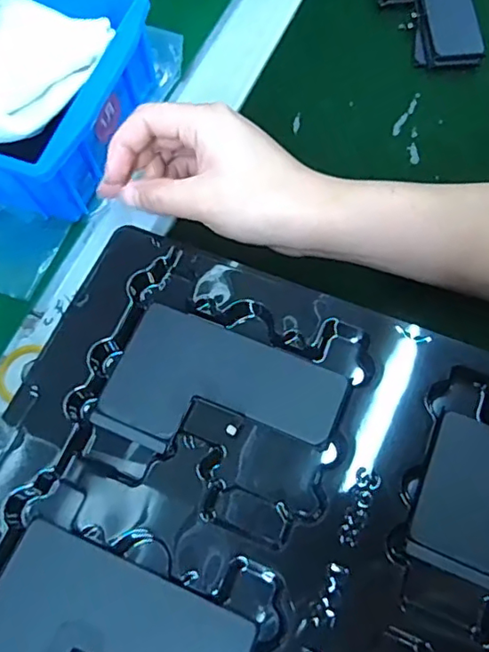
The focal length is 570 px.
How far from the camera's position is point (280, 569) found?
0.220 m

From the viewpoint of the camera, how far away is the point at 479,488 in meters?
0.226

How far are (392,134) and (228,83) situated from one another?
11.5 centimetres

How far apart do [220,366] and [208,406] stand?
0.018 meters

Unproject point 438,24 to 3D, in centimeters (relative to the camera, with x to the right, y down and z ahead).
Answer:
(13.0, -20.2, 36.2)

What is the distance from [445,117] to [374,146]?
0.050 metres

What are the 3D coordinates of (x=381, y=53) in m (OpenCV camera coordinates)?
(0.094, -0.186, 0.372)

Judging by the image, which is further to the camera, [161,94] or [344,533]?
[161,94]

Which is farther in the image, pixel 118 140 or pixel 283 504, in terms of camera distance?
pixel 118 140

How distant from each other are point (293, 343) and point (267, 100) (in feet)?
0.641

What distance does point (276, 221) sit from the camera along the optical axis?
0.278m

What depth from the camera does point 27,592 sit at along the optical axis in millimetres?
225

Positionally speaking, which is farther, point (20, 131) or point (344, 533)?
point (20, 131)

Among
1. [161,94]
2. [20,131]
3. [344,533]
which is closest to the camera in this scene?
[344,533]

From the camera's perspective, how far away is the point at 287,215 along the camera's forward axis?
0.905 feet

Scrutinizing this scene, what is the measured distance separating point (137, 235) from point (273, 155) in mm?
78

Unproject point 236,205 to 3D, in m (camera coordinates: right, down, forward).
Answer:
(-0.003, -0.060, 0.277)

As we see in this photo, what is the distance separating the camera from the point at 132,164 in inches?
11.59

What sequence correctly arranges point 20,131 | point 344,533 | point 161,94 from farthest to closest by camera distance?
point 161,94, point 20,131, point 344,533

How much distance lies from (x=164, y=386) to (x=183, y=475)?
38mm

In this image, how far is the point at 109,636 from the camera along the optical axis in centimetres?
21.6

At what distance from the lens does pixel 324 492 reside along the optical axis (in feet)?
0.751

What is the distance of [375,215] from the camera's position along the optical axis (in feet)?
0.892
